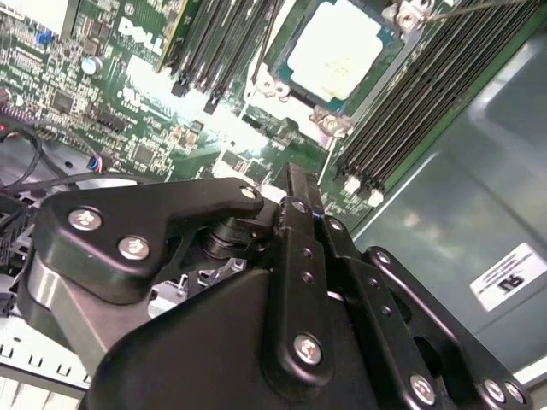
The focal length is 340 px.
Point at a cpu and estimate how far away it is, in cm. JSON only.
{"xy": [338, 51], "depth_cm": 19.4}
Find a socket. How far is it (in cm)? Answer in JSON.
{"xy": [272, 85], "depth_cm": 20.7}
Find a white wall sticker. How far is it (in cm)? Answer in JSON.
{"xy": [508, 277], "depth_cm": 14.4}
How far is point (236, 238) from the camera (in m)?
0.109
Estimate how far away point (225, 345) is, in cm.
6.4
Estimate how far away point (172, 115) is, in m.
0.224
